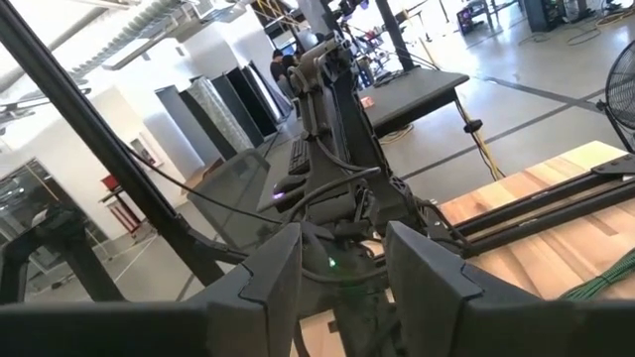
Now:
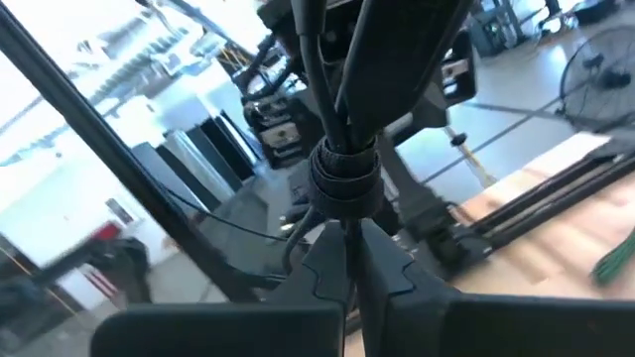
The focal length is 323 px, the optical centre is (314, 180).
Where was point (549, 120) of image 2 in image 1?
[590, 112]
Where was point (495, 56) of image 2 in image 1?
[549, 31]
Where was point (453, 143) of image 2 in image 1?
[466, 130]
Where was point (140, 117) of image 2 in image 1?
[170, 60]
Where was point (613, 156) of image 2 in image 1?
[622, 175]
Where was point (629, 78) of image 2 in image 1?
out of view
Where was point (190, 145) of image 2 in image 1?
[214, 94]
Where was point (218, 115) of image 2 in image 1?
[247, 65]
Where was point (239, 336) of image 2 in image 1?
on the gripper
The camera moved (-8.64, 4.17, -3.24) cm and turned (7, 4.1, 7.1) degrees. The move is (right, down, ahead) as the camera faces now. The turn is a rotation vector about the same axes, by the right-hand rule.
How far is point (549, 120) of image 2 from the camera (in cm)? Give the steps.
Match in image 1: (590, 112)
Lens distortion: small
With the camera's turn undone = (590, 112) rotated by (-7, -4.1, -7.1) degrees = (540, 125)
Parallax in x = 540 - 549 = -9 px, too small to triangulate
Depth: about 240.3 cm
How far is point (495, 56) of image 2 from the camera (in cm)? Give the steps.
Match in image 1: (549, 31)
Lens distortion: small
With the camera's turn undone = (549, 31) rotated by (-7, -4.1, -7.1) degrees = (489, 58)
Parallax in x = 489 - 495 = -6 px, too small to triangulate
Depth: about 444.3 cm
